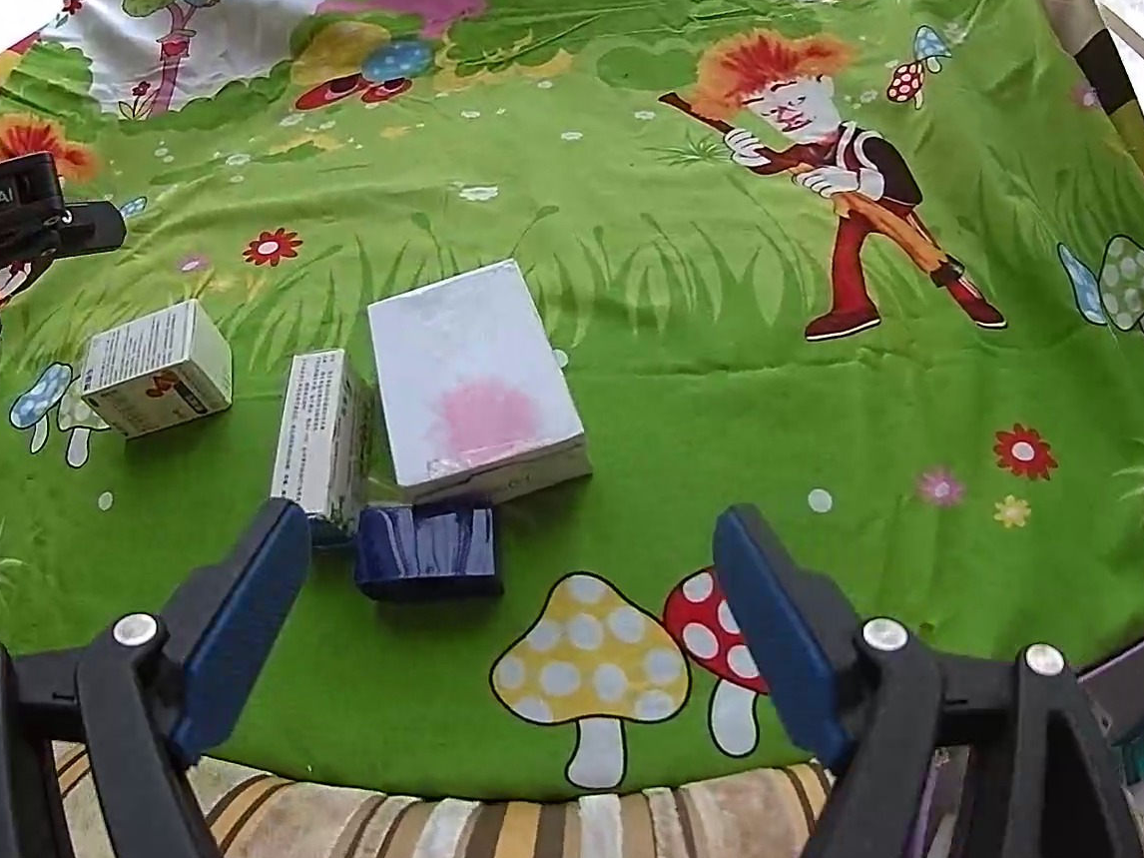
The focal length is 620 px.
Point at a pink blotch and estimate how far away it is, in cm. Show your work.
Pixel: (474, 387)
Endpoints: (435, 427), (538, 414)
Size in the image = sqrt((538 - 435)^2 + (427 - 414)^2) = 104 px
Real size ≈ 3.6 cm
Depth = focal length * real size / size in the image = 620 * 3.6 / 104 = 21.5 cm
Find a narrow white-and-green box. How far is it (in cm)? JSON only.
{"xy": [319, 437], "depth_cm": 21.6}
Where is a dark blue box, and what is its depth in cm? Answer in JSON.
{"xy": [428, 551], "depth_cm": 19.4}
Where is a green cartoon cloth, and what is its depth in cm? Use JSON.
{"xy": [704, 368], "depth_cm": 25.0}
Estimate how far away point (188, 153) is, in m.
0.436
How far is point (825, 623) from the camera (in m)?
0.074
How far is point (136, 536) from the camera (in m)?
0.234
